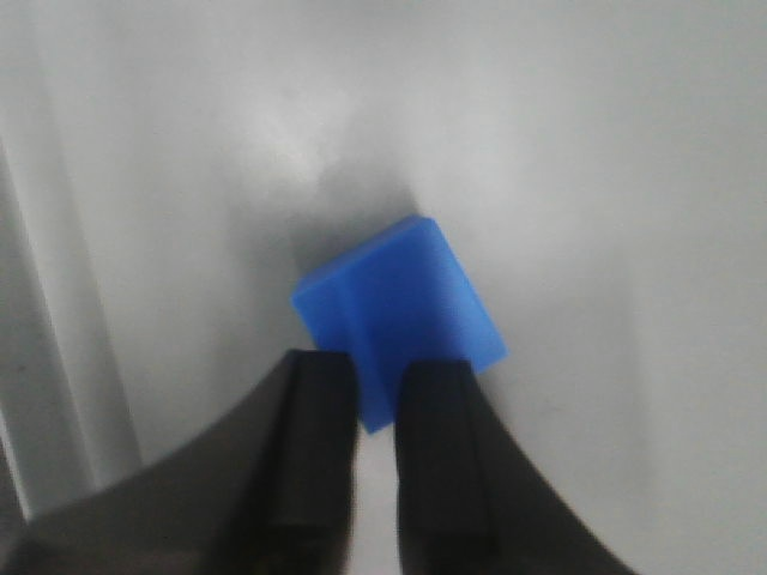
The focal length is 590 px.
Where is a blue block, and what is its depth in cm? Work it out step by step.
Location: (396, 302)
Endpoints: (344, 351), (467, 281)
Span in the image = sqrt((467 - 344)**2 + (351 - 281)**2) = 142 px
Actual span ~ 2.9 cm
Depth = focal length * actual span / span in the image = 590 * 2.9 / 142 = 12.0 cm
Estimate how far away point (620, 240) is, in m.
0.17
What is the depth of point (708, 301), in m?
0.17
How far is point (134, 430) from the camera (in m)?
0.17
